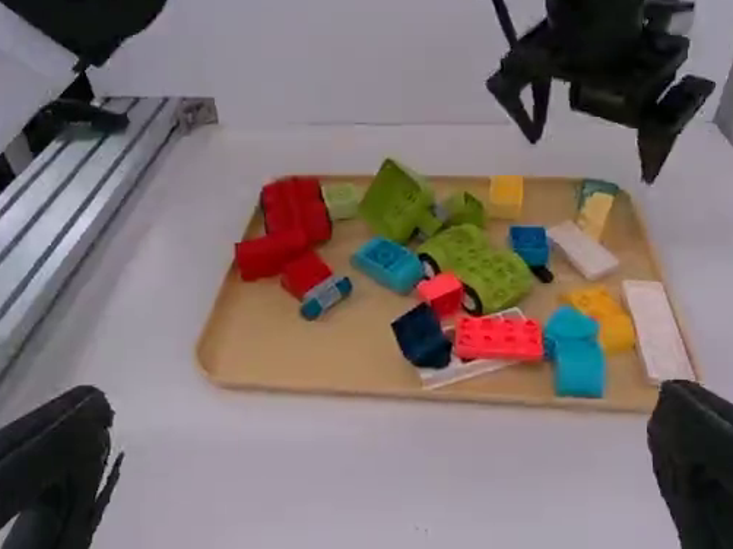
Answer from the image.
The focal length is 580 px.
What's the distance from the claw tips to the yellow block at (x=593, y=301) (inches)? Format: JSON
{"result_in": 15.8}
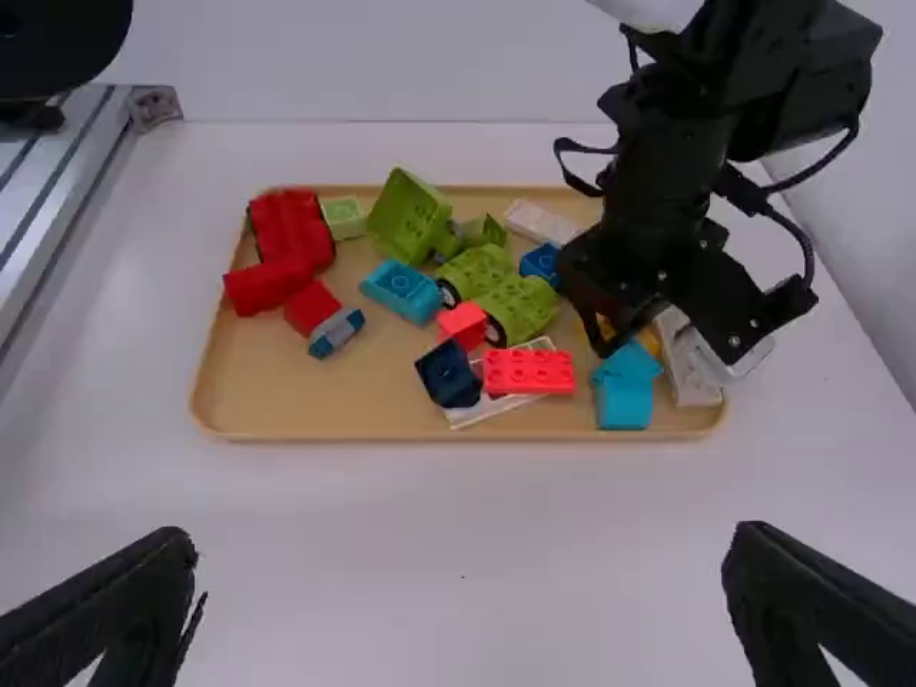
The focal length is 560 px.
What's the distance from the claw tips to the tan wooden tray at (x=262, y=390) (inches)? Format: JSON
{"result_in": 13.3}
